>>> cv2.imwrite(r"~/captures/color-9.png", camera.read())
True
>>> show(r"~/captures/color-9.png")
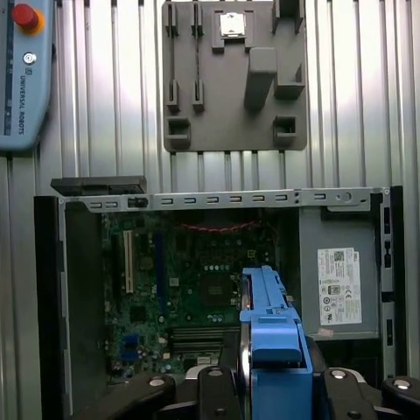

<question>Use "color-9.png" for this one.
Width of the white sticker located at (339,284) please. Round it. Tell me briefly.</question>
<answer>Probably around 4cm.</answer>
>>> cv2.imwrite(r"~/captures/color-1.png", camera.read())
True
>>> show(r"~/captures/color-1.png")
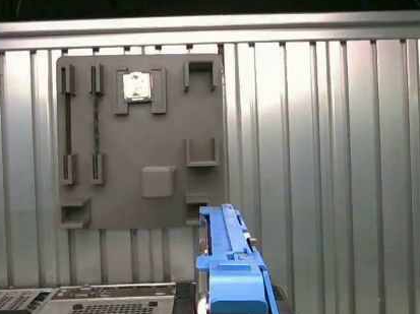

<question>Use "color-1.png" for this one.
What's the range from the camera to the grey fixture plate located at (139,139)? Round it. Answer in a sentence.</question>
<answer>It's about 51cm away.</answer>
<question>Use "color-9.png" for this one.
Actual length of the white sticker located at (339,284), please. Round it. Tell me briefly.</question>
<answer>8cm, roughly.</answer>
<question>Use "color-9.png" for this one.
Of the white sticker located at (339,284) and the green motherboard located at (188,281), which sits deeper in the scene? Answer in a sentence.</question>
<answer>It would be the green motherboard.</answer>
